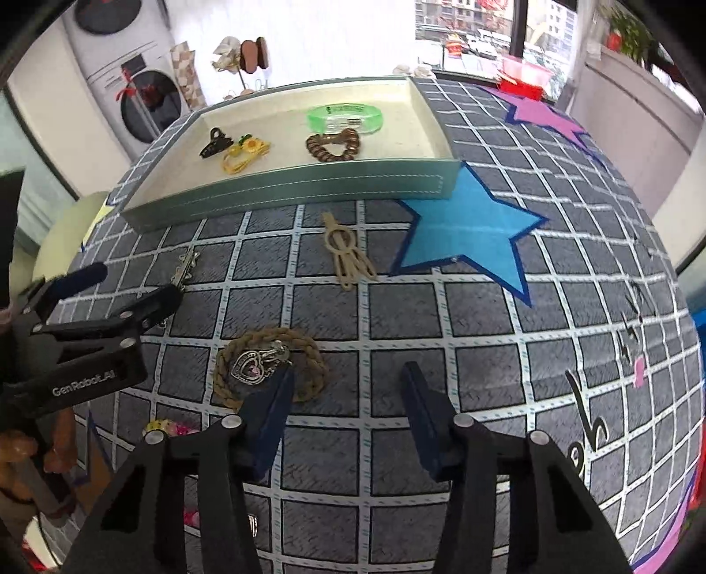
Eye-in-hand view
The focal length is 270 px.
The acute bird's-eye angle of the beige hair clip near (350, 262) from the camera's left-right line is 66 deg.
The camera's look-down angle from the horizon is 60 deg.
